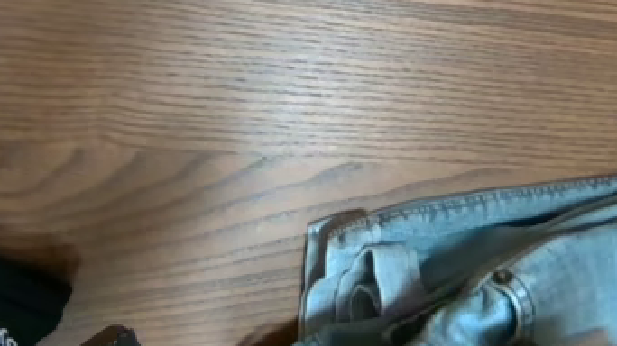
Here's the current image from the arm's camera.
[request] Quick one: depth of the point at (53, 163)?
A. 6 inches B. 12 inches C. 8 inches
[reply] B. 12 inches
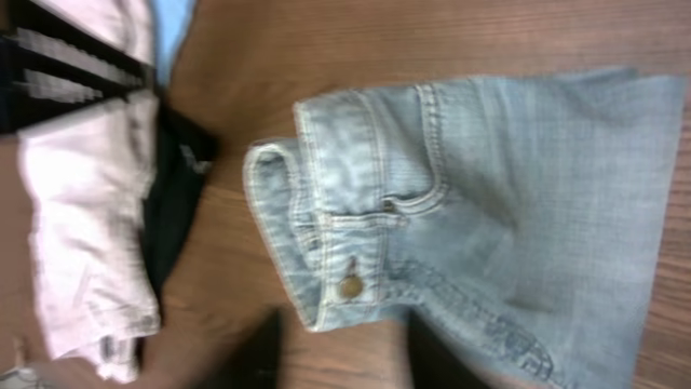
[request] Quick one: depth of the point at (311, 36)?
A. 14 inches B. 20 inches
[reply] A. 14 inches
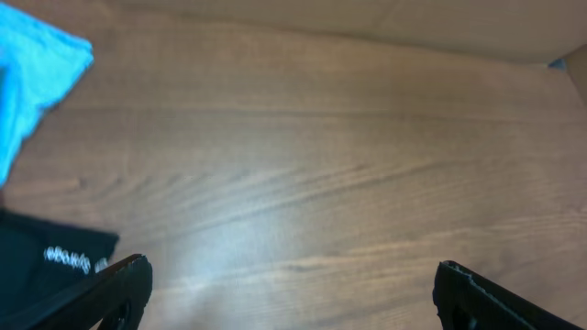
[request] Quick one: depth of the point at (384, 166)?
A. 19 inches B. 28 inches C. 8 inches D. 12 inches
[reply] A. 19 inches
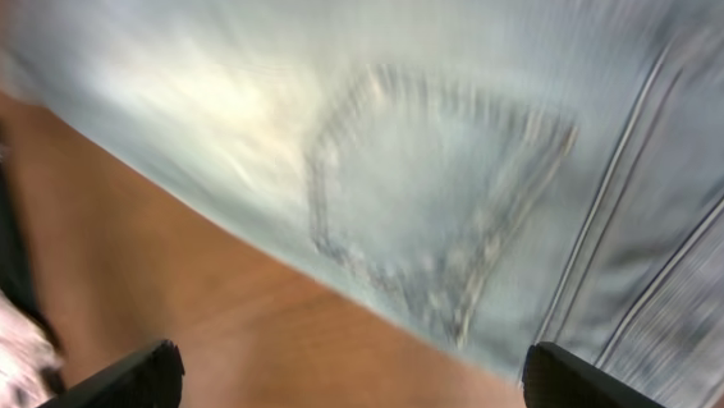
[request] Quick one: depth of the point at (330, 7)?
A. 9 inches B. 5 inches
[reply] A. 9 inches
